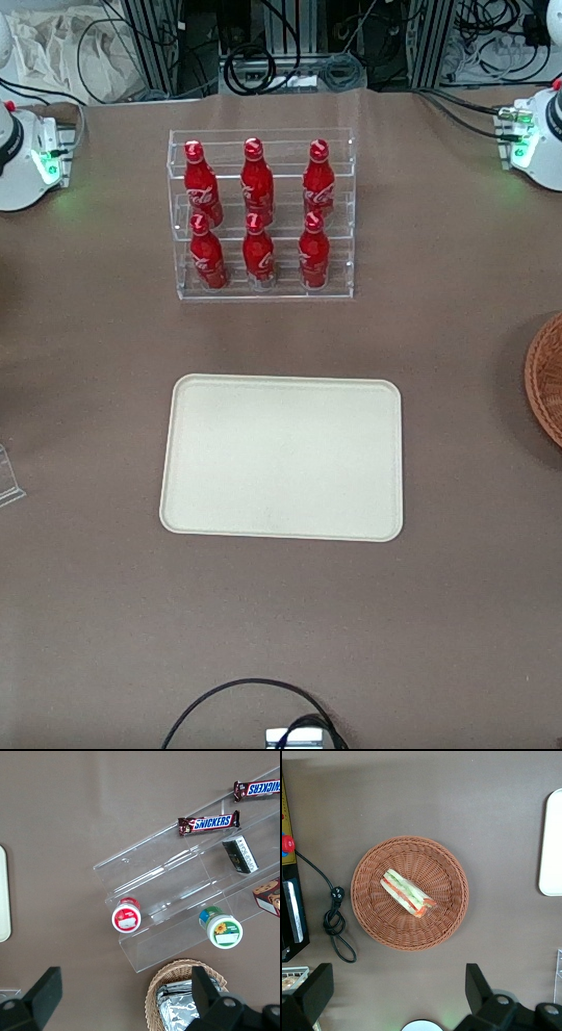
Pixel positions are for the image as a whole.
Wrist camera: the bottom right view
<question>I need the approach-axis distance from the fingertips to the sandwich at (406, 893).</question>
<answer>about 357 mm</answer>
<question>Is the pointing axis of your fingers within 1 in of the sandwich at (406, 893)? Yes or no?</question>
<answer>yes</answer>
